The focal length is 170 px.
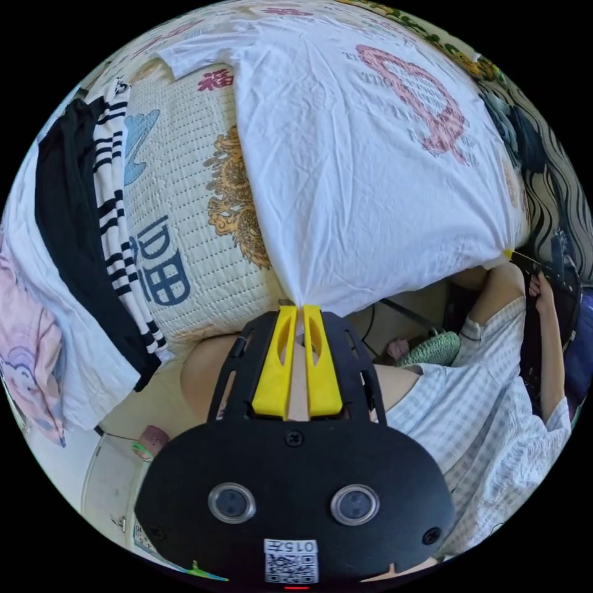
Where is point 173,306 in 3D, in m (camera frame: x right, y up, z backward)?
(-0.137, -0.004, -0.161)

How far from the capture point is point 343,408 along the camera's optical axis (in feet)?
0.200

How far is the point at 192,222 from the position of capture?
0.142 m

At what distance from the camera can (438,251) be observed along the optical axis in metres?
0.204

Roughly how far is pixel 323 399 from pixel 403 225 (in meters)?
0.211

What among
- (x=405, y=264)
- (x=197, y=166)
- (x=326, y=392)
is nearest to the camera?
(x=326, y=392)

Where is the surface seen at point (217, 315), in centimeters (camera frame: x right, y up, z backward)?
(-9.0, -1.5, -17.9)

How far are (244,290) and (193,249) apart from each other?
6.8cm

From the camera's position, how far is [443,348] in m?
0.285

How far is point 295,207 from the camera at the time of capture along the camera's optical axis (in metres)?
0.154

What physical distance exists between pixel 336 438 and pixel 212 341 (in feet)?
0.626

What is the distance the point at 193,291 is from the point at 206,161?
0.451 ft

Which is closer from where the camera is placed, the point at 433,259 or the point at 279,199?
the point at 279,199

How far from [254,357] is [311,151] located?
19.3 cm

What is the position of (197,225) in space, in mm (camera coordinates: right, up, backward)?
(-100, 75, -144)

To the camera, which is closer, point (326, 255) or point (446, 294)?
point (326, 255)

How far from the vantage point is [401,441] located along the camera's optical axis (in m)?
0.042

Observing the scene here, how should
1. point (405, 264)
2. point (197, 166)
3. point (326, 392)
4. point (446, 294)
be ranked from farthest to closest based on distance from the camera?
point (446, 294), point (405, 264), point (197, 166), point (326, 392)

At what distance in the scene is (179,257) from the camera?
148 millimetres

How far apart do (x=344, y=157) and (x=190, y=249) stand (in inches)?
7.52

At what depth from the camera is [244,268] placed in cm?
16.5

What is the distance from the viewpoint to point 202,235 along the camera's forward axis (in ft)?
0.484

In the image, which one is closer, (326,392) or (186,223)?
(326,392)
